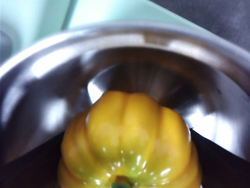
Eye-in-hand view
[request] what depth is the pumpkin located at (129, 145) at
Tell me briefly.
[reply] The camera is 0.073 metres from the pumpkin located at (129, 145).
[request] please estimate depth for the spot at (0, 142)
Tell me briefly.
[reply] It's roughly 0.118 metres from the lens.
[request] Distance of the spot at (174, 149) from the lens? Tell me briefly.
[reply] It's 0.075 metres away.
[request] Kindly provide the distance between the spot at (0, 142) and the spot at (59, 60). Tell me briefly.
[reply] About 0.069 metres, straight-line.
[request] Give the depth of the spot at (59, 60) relative to the camera. Tell me briefly.
[reply] 0.112 metres from the camera.
